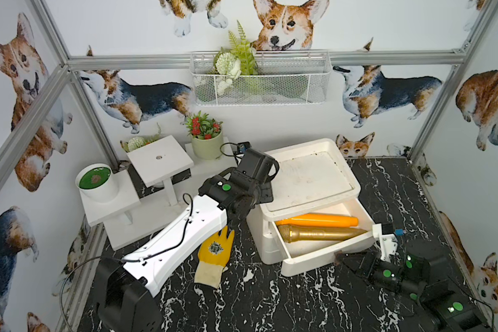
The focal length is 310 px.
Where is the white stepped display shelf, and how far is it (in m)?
(122, 217), 1.005 m
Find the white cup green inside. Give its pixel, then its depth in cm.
(98, 181), 86.9 cm
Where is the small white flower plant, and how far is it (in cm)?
(134, 142), 106.9 cm
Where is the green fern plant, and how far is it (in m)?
(240, 58), 0.825 m
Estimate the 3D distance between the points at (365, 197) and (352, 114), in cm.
30.4
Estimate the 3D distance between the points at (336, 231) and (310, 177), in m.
0.16
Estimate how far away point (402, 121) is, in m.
1.15
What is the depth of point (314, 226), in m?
0.83
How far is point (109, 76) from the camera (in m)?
0.99
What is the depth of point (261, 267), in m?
0.95
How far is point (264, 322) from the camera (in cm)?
84.9
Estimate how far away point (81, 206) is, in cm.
91.8
